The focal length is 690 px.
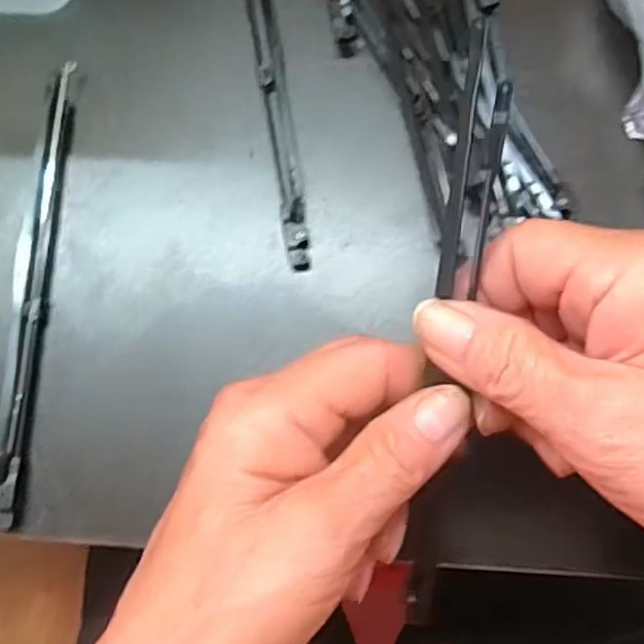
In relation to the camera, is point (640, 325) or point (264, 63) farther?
point (264, 63)

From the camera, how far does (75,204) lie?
308 millimetres

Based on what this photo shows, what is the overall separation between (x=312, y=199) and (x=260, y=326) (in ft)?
0.20

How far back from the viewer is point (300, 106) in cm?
30.7

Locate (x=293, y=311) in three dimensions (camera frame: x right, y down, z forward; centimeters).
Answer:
(-1.0, -0.4, 29.2)

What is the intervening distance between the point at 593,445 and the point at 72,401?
0.21 metres

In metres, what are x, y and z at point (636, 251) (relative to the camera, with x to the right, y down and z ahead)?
(0.078, -0.017, 0.162)

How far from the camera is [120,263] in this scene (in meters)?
0.30

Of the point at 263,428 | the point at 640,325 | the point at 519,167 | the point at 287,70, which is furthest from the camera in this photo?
the point at 287,70

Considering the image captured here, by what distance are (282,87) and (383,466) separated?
7.49 inches

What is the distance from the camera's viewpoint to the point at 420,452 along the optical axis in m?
0.19

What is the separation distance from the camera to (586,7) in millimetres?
313

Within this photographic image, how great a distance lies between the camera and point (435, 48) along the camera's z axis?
0.30 metres

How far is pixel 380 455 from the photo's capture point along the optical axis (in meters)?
0.19

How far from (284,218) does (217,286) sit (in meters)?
0.04

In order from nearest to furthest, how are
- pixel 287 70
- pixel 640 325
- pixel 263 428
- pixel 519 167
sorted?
pixel 640 325 < pixel 263 428 < pixel 519 167 < pixel 287 70

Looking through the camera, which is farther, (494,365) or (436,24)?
(436,24)

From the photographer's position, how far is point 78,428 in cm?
29.1

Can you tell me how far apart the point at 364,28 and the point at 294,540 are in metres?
0.23

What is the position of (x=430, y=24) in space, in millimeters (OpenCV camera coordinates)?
(49, -130, 302)

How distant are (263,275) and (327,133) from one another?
0.225ft

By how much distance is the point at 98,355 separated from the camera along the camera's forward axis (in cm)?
29.4

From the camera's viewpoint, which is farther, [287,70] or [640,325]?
[287,70]
